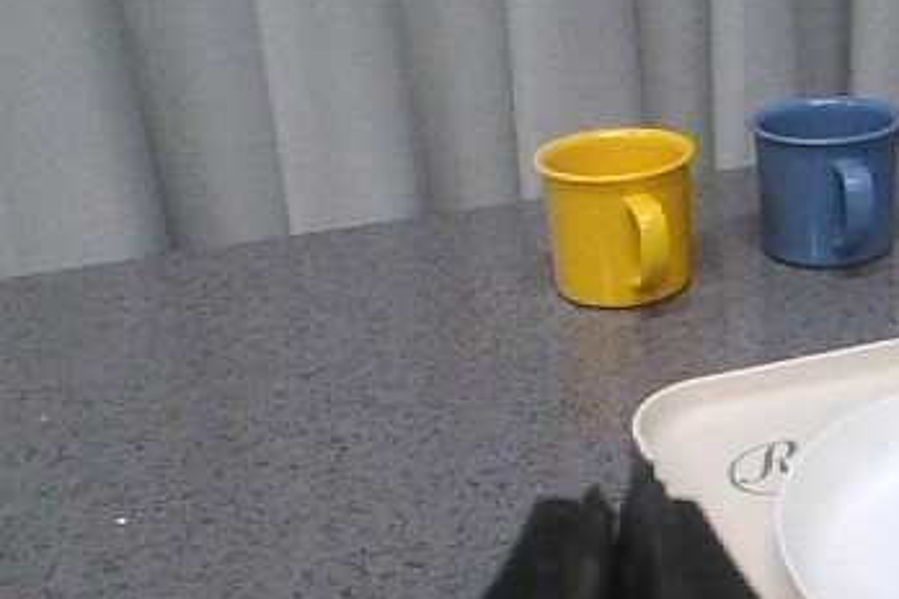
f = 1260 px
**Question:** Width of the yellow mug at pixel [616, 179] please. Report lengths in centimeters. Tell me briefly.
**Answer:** I'd estimate 6.8 cm.

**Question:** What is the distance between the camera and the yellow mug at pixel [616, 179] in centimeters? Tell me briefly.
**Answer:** Approximately 57.5 cm.

